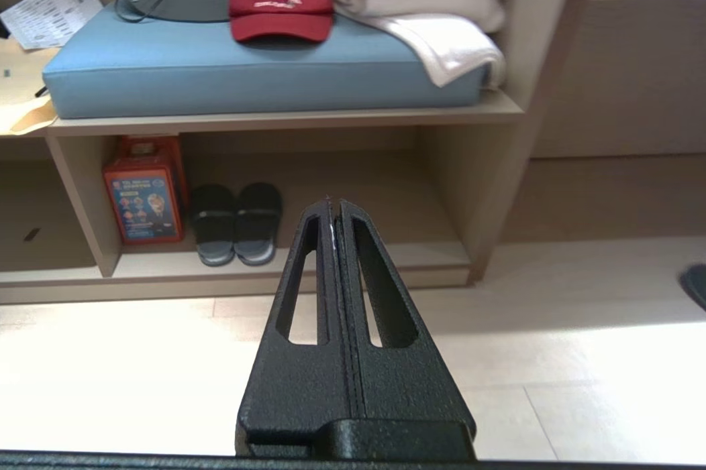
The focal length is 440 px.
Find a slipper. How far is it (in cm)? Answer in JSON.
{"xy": [259, 200], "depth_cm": 107.7}
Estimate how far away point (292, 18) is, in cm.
71.8
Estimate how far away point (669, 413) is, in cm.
77.1
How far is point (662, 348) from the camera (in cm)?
86.8
